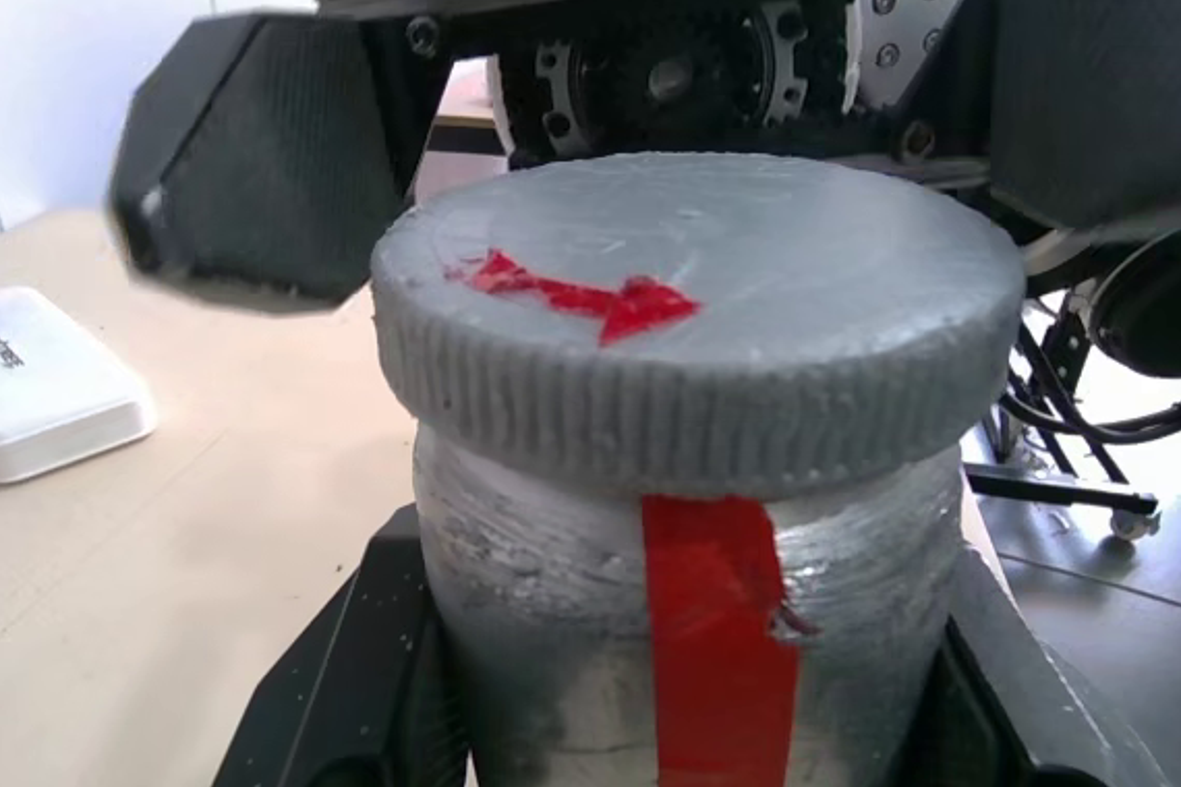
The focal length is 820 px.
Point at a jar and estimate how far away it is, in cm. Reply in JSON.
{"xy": [684, 690], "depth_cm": 5.8}
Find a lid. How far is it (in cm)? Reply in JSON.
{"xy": [703, 315], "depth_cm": 5.4}
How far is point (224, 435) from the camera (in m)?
0.388
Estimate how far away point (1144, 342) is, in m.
0.283
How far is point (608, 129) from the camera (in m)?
0.123
